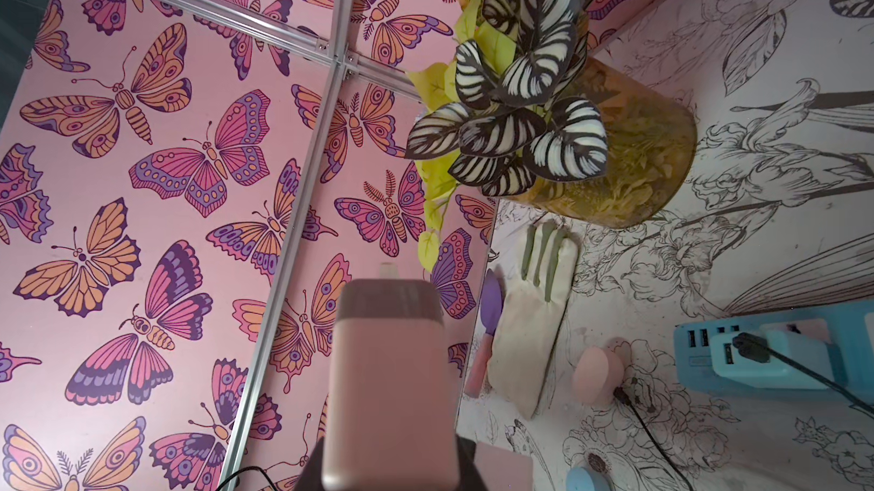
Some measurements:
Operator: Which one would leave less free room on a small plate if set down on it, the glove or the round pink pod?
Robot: The glove
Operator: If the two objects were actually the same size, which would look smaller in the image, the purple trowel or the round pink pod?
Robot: The purple trowel
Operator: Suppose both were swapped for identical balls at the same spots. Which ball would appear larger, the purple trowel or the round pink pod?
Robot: The round pink pod
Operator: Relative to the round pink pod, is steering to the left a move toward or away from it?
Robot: Away from
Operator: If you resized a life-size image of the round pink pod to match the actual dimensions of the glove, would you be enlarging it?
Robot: Yes
